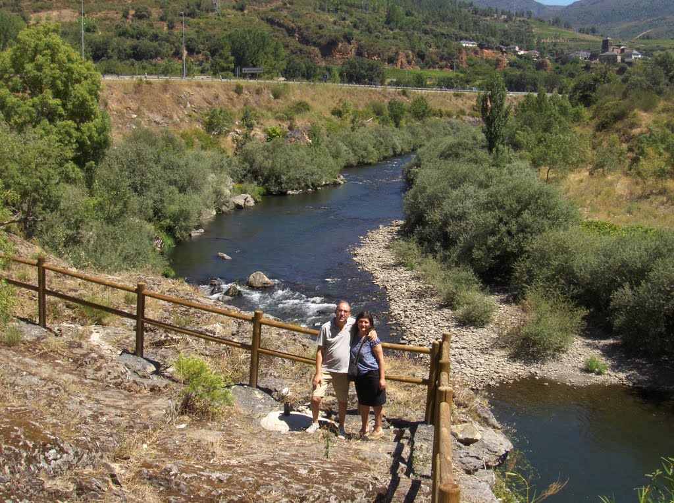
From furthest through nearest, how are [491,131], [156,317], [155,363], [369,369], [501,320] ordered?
[491,131] > [501,320] > [156,317] > [155,363] > [369,369]

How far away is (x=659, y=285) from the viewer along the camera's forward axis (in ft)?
60.7

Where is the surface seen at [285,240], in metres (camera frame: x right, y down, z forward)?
(-2.77, -0.58, 32.38)

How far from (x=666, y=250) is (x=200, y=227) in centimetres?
2407

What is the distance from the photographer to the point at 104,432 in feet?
20.8

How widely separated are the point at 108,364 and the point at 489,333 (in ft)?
47.5

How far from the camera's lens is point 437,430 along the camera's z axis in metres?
5.80

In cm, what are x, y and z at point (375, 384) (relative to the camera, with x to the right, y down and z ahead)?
(47, 163, 743)

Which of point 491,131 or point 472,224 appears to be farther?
point 491,131

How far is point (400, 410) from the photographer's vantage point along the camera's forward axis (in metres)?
8.89

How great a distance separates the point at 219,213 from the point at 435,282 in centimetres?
1891

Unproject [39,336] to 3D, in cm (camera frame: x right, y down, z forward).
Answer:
(-478, 136, 973)

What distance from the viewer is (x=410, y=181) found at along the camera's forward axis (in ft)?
160

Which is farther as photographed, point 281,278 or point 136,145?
point 136,145

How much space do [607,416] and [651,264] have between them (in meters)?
6.56

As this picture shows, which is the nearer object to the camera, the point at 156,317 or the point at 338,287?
the point at 156,317

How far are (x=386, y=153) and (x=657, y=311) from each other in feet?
170

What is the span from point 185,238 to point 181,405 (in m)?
25.4

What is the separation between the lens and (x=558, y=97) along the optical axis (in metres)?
55.8

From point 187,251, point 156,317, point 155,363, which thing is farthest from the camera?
point 187,251

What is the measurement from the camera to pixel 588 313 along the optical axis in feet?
68.9

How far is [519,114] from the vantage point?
51.8 m

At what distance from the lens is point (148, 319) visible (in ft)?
30.6
